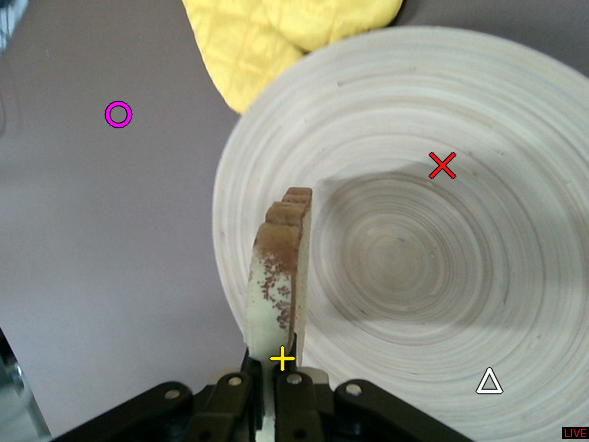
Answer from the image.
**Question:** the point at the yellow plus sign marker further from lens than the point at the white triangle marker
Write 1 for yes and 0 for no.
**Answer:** 0

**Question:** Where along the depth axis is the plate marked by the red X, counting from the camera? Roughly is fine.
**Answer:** 22 centimeters.

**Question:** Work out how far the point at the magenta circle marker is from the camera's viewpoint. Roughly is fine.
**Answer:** 42 centimeters.

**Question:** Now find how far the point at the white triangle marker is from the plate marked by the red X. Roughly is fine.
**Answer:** 14 centimeters.

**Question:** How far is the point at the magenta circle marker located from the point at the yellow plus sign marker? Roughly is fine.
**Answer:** 39 centimeters.

